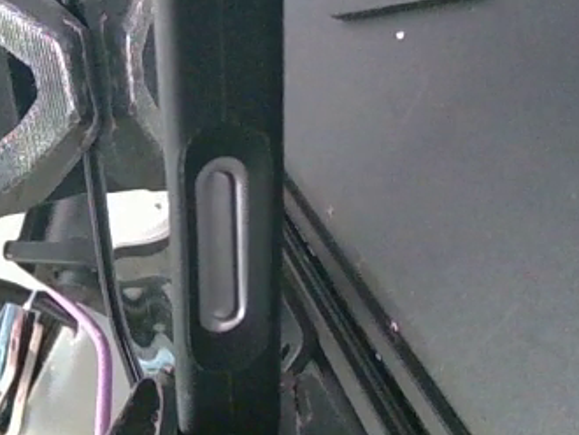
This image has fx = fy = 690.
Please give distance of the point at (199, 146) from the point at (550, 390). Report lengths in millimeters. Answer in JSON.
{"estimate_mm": 234}
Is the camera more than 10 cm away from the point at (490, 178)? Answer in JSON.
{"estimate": true}
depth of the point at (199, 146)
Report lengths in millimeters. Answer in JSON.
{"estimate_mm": 67}
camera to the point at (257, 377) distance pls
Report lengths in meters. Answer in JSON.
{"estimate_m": 0.078}
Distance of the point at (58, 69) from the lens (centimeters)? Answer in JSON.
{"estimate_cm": 11.7}
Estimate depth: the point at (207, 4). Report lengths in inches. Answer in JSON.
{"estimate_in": 2.4}
